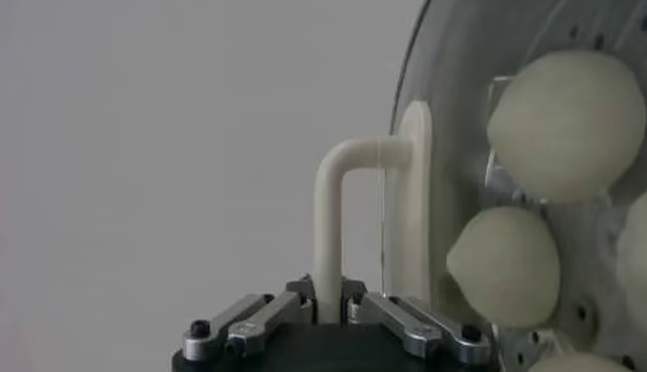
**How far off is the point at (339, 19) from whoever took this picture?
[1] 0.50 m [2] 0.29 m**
[1]

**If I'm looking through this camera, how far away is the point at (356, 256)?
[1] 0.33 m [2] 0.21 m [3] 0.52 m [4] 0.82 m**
[3]

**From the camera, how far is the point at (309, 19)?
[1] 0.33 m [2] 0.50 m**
[2]

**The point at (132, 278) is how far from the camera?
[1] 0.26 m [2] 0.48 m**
[2]

